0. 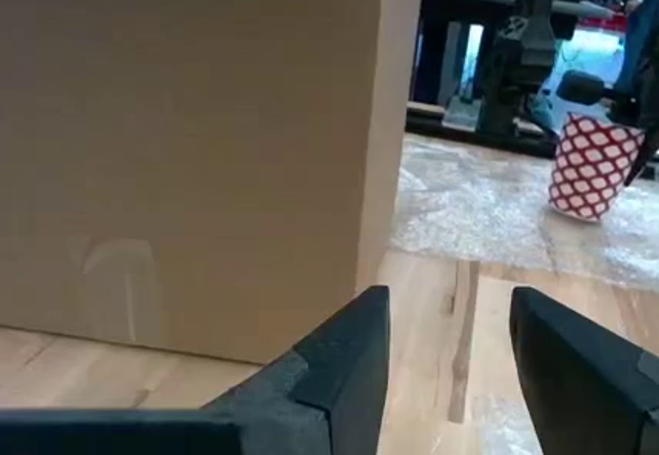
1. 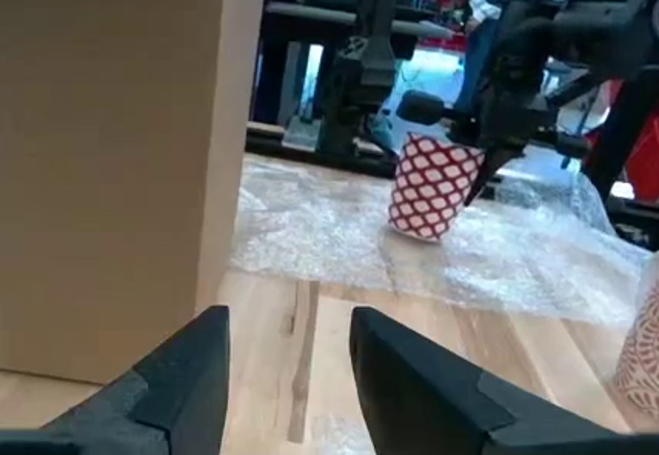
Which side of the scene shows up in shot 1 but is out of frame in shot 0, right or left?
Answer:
right
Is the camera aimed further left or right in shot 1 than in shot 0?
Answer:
right
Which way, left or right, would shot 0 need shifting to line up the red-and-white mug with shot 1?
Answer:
left
